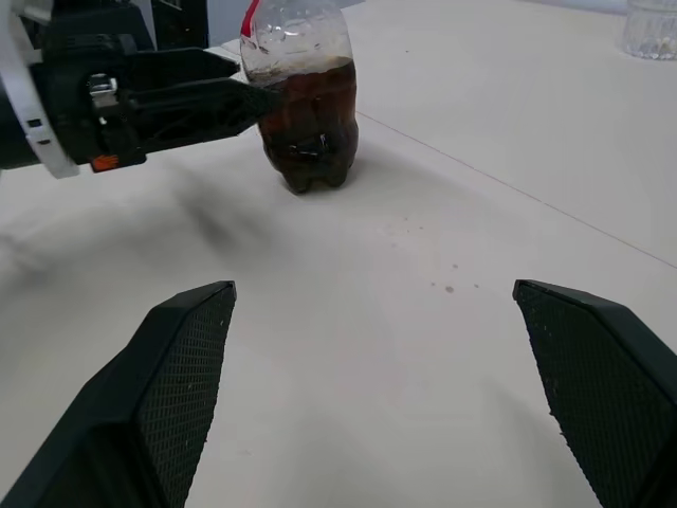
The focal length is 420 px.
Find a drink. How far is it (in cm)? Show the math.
Pixel: (309, 137)
Endpoints: (306, 73), (311, 185)
Size in pixels = √((311 − 306)² + (185 − 73)²) = 112 px
Real size ≈ 8.0 cm
Depth = focal length × real size / size in pixels = 420 × 8.0 / 112 = 30.0 cm
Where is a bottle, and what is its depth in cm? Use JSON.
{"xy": [294, 41], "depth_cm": 25.9}
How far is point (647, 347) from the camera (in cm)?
6.6
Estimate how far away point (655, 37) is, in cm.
43.4
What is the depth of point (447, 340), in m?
0.209
